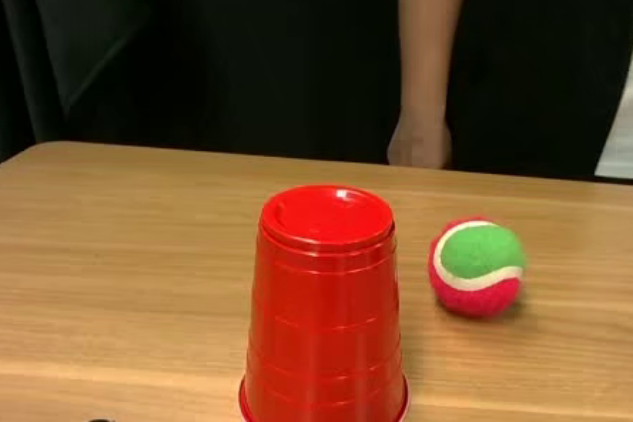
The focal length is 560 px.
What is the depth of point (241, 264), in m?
0.42
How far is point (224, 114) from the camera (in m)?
0.66
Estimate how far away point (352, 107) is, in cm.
64.9
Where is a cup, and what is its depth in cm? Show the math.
Location: (322, 394)
Edge pixels: (251, 322), (398, 322)
Span in pixels = 398 - 251 = 147 px
True span ≈ 7.0 cm
Depth = focal length * true span / span in pixels = 560 * 7.0 / 147 = 26.7 cm
